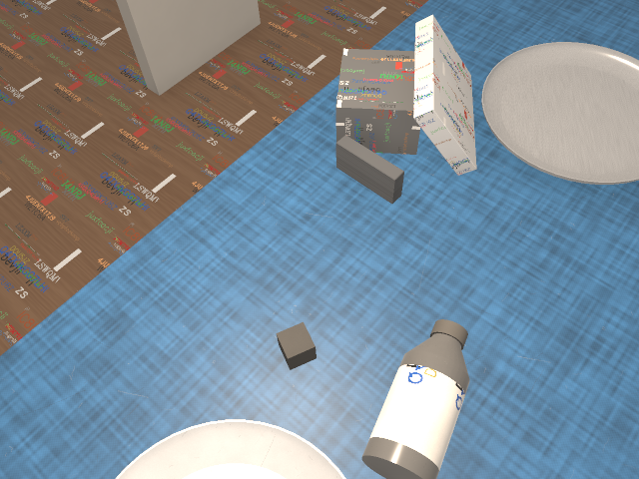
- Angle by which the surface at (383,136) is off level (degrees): 90°
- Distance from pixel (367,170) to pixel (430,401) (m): 0.262 metres
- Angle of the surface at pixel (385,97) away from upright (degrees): 90°
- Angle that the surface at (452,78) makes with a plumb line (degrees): 34°
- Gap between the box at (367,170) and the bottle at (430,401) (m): 0.157 metres
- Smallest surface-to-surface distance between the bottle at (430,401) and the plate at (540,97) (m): 0.223 metres
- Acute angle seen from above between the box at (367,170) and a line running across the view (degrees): 42°
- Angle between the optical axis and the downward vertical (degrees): 34°
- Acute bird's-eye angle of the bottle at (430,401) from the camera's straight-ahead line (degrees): 28°
